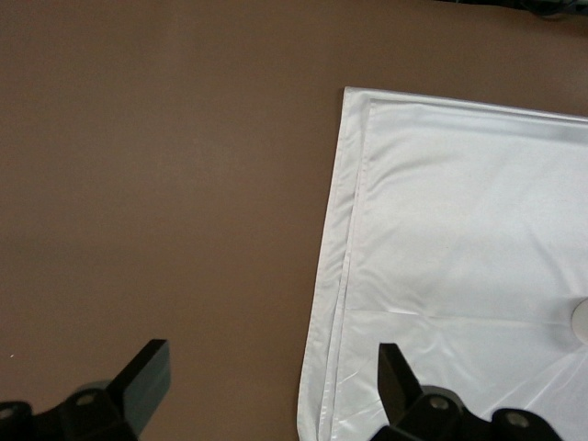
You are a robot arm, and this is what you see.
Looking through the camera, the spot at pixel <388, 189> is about 60cm away.
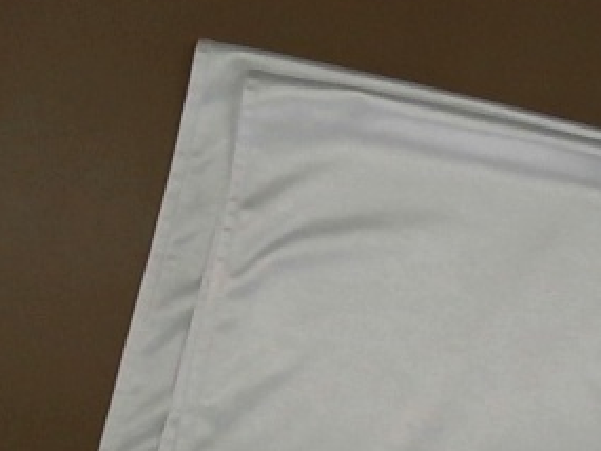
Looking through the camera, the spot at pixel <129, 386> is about 59cm away.
